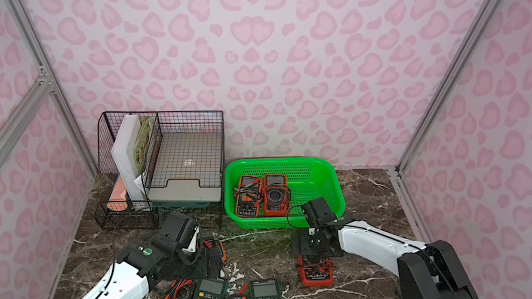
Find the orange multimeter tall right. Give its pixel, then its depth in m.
(249, 191), 1.098 m
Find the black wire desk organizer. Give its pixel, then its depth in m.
(153, 157), 1.081 m
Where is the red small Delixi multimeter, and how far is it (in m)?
(277, 194), 1.081 m
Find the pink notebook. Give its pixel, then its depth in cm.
(119, 201), 105.7 cm
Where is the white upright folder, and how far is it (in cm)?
(131, 149), 96.5 cm
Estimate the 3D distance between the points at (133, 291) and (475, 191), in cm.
96.1
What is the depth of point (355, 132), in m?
1.151
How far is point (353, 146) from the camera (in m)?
1.199
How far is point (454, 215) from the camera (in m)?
1.001
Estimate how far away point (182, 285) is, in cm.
89.6
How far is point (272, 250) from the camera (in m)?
1.012
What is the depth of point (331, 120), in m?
1.109
